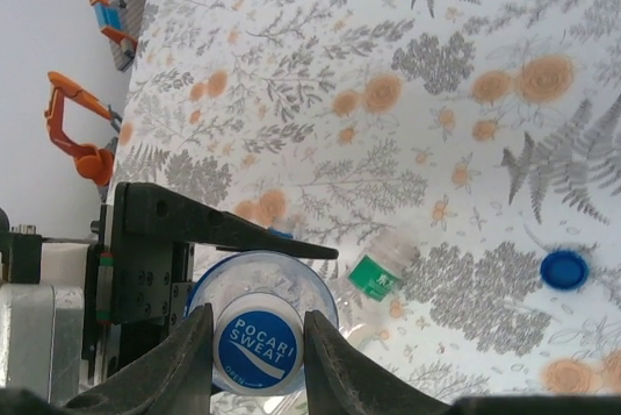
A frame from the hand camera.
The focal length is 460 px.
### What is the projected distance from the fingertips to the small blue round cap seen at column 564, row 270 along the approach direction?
~13.3cm

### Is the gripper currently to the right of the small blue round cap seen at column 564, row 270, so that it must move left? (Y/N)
N

